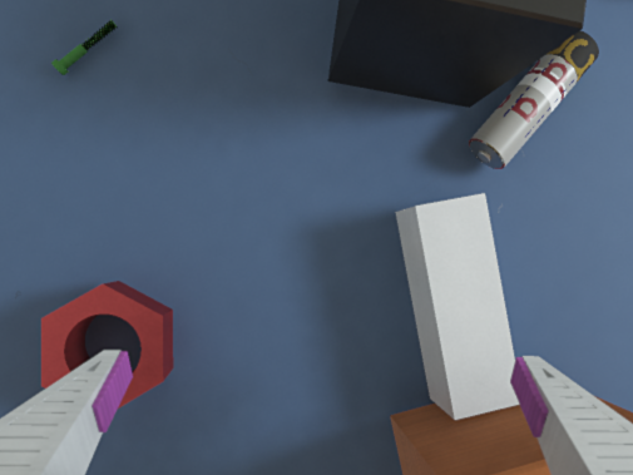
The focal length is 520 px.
Input: How far away does the bolt seen at (83, 48) sit from the point where this was shot? Round it.
Output: 16 centimetres
Input: i need the depth for the nut seen at (120, 302)
Round it.
Output: 15 centimetres
Input: Report the depth value at the battery seen at (533, 100). Round it.
Output: 16 centimetres
Input: the depth at the block seen at (459, 305)? Round it.
Output: 15 centimetres
Input: From this vantage point, how far off is point (36, 44)? Round it.
Output: 16 centimetres
Input: Which would the camera see as farther away: point (419, 92) or point (103, 302)?
Output: point (419, 92)
